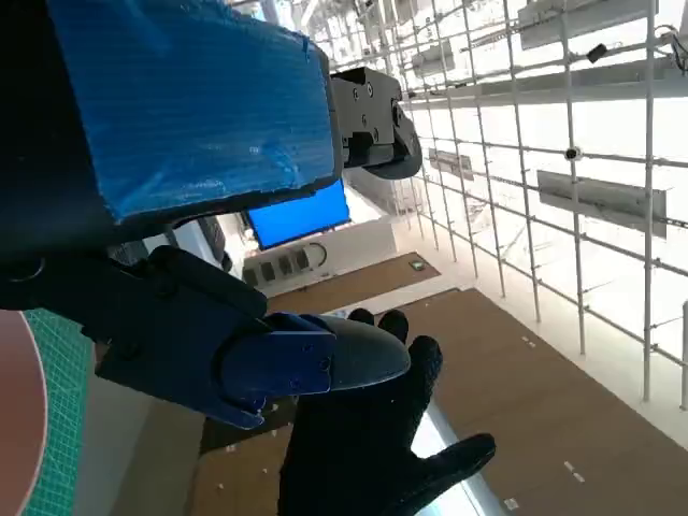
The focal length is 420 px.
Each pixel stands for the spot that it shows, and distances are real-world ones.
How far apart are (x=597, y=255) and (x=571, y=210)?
375 millimetres

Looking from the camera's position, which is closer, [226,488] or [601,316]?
[226,488]

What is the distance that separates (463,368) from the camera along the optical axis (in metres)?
2.79

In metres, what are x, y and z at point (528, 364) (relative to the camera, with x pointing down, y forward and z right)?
(0.669, 2.693, 1.192)

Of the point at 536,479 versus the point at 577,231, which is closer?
the point at 536,479

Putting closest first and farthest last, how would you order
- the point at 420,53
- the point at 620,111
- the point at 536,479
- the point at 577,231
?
the point at 536,479 → the point at 620,111 → the point at 577,231 → the point at 420,53

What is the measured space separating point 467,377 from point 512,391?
287 mm

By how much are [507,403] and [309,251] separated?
274.7 cm

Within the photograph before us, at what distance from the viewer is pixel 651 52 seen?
2170 millimetres

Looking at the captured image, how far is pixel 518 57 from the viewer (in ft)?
10.16

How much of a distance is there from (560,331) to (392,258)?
2.05 metres

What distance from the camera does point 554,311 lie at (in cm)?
337.9

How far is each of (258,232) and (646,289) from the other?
8.563 feet

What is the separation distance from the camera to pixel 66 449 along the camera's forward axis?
0.43 meters

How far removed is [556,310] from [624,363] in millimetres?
712

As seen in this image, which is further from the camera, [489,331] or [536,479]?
[489,331]

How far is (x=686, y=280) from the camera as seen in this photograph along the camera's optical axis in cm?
246.5

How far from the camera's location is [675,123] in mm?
2216

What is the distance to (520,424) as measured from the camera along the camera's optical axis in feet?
7.48

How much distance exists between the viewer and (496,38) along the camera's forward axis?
3.24 metres

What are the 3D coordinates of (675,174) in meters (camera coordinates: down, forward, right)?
(-0.479, 2.319, 1.851)

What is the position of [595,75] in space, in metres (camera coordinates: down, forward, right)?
(-1.132, 2.553, 1.544)

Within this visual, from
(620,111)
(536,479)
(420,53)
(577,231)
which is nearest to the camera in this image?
(536,479)
